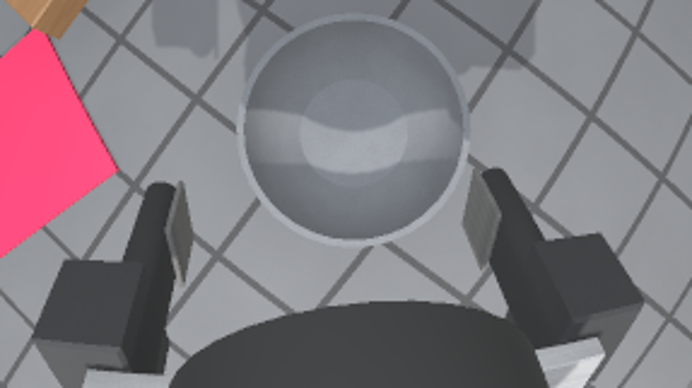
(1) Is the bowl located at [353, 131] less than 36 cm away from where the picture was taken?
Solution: Yep.
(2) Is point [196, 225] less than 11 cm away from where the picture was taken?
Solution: Nope.
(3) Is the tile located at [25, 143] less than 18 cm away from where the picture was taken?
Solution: Nope.
